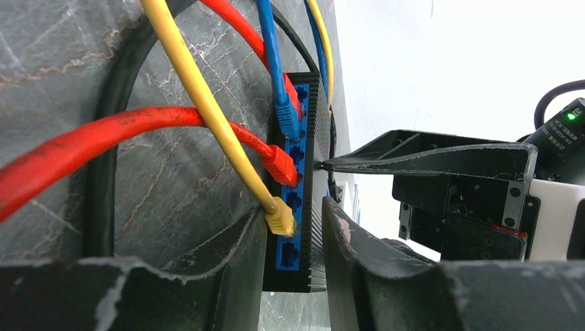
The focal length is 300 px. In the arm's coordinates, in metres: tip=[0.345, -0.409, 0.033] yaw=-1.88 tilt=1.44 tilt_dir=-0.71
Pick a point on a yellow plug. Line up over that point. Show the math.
Yellow plug: at (281, 222)
Where the gripper would land: (292, 203)
Offset right in the image ≈ -0.009 m
Offset up in the image ≈ -0.010 m
Image right, in the arm's axes = (cos(yaw), sin(yaw)) = (cos(-1.88), sin(-1.88)) = (-0.304, -0.953)
Image up, in the arm's axes = (-sin(yaw), cos(yaw)) = (0.953, -0.304)
Move = offset right · image right + offset up · image up = -0.009 · (-0.304, -0.953) + (-0.010) · (0.953, -0.304) = (-0.007, 0.012) m
New position = tip + move = (0.345, -0.409) + (-0.007, 0.012) = (0.338, -0.397) m
Distance to move = √((-0.007)² + 0.012²) = 0.014 m
Lined up before moving (within 0.02 m)? 0.014 < 0.02, so yes
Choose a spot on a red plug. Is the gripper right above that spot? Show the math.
Red plug: at (279, 163)
Where the gripper would land: (292, 203)
Offset right in the image ≈ -0.008 m
Offset up in the image ≈ 0.018 m
Image right, in the arm's axes = (cos(yaw), sin(yaw)) = (cos(-1.88), sin(-1.88)) = (-0.304, -0.953)
Image up, in the arm's axes = (-sin(yaw), cos(yaw)) = (0.953, -0.304)
Move = offset right · image right + offset up · image up = -0.008 · (-0.304, -0.953) + 0.018 · (0.953, -0.304) = (0.020, 0.002) m
New position = tip + move = (0.345, -0.409) + (0.020, 0.002) = (0.365, -0.407) m
Distance to move = √(0.020² + 0.002²) = 0.02010 m
Lined up (within 0.02 m)? 0.02010 ≥ 0.02, so no
